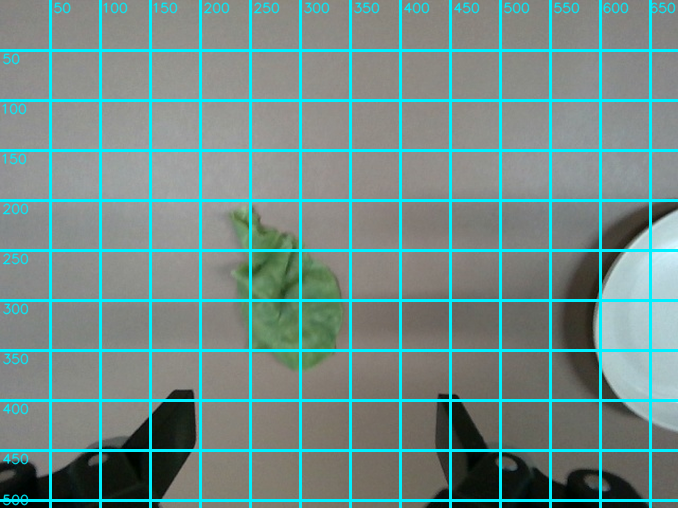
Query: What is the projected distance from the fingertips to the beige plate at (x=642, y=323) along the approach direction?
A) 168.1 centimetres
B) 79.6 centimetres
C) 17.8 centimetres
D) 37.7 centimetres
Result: C) 17.8 centimetres
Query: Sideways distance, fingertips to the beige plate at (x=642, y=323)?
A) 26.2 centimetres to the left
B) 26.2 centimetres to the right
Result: B) 26.2 centimetres to the right
